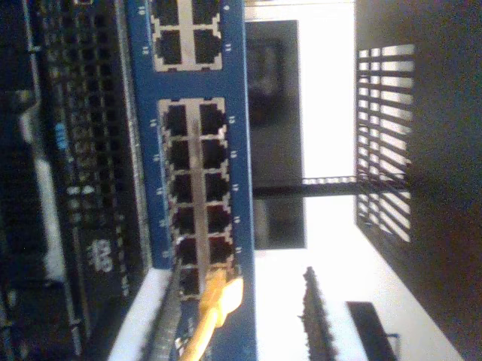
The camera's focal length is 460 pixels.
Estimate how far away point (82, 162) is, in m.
0.173
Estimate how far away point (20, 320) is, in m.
0.186
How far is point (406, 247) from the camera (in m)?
0.442
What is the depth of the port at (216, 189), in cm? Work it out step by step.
True size ~ 1.1 cm
Opposite edges: (216, 174), (216, 200)
Size in the image = 200 - 174 = 26 px
Distance from the camera = focal length * true size / size in the image = 460 * 1.1 / 26 = 19.5 cm
